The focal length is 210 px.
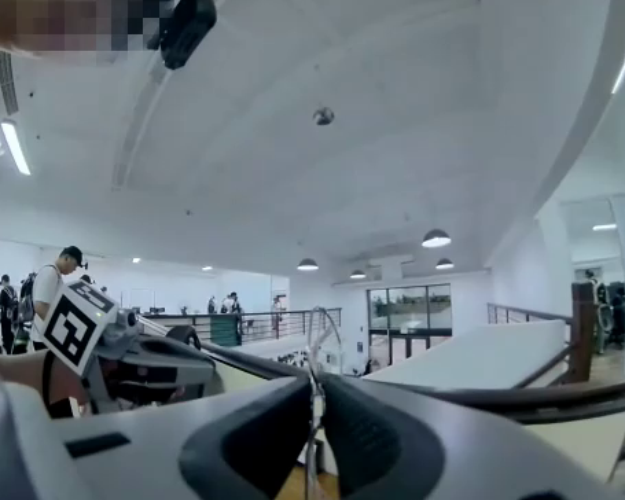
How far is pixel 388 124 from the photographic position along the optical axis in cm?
259.0

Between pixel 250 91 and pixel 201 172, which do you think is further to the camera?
pixel 201 172

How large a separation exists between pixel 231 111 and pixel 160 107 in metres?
0.988

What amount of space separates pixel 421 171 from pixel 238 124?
3.052 m

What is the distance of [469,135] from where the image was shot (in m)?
2.496

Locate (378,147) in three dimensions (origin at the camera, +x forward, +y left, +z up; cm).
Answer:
(300.9, -100.7, 161.0)

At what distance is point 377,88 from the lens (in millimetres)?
2108

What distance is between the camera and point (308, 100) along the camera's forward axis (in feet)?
7.654

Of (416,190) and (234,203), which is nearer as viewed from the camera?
(416,190)

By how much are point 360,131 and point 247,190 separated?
2424 mm

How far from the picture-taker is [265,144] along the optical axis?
3.015 metres

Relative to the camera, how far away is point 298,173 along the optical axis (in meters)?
3.650

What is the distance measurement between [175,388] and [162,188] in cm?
488.1

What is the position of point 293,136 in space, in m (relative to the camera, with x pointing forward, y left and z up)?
(2.871, 0.286, 1.660)

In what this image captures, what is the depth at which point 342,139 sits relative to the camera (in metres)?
2.908

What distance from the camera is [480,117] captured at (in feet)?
7.120

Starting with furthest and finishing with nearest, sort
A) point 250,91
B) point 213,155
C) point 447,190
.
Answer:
point 447,190 > point 213,155 > point 250,91
